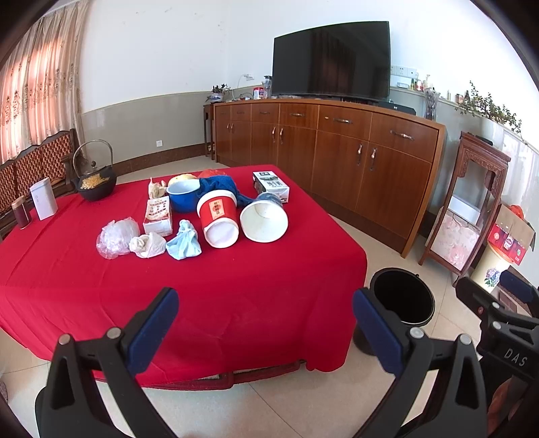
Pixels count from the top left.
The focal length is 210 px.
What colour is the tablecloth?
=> Dark red
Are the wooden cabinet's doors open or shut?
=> The wooden cabinet's doors are shut.
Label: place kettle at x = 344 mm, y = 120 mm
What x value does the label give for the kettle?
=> The label gives an x value of 344 mm.
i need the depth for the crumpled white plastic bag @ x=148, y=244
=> 0.286 m
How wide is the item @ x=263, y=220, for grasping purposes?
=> 0.072 m
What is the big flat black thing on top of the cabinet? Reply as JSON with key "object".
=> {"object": "television"}
